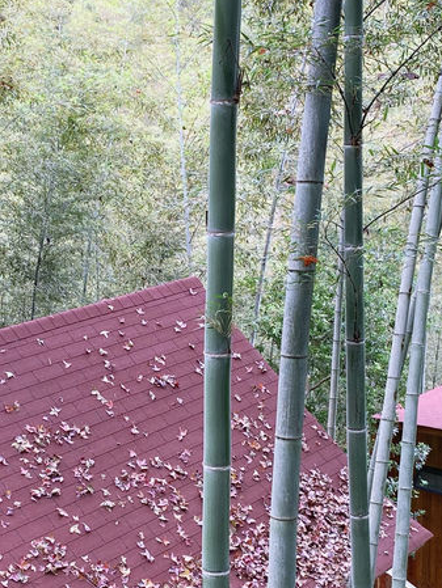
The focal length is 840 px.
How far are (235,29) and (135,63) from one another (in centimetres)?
1022

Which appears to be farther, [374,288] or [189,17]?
[189,17]

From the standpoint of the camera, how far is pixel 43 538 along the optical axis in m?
4.35

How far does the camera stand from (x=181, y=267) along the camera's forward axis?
11081mm

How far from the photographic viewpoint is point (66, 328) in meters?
5.75

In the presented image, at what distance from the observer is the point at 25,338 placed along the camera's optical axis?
545cm

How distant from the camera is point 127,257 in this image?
11.2 m

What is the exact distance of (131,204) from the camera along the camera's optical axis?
10.7m

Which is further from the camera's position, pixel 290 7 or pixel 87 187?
pixel 87 187

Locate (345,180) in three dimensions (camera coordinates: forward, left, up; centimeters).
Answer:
(245, -35, 32)

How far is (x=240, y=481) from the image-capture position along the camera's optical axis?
18.2 feet

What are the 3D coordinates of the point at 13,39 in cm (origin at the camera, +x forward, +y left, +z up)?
(849, 207, 252)

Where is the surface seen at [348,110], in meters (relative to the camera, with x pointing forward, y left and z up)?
(2.38, -0.34, 0.50)

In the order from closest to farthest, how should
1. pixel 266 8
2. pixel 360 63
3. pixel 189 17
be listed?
pixel 360 63 < pixel 266 8 < pixel 189 17

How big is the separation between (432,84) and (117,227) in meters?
5.80

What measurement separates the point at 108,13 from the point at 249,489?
383 inches

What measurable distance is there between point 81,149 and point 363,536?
7.70m

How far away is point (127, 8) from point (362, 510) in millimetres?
11300

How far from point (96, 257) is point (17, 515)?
23.9 feet

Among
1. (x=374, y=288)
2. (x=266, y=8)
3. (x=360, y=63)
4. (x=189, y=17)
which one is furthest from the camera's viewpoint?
(x=189, y=17)

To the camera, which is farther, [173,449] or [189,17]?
[189,17]

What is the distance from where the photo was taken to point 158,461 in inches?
208

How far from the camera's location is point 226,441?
6.20 ft
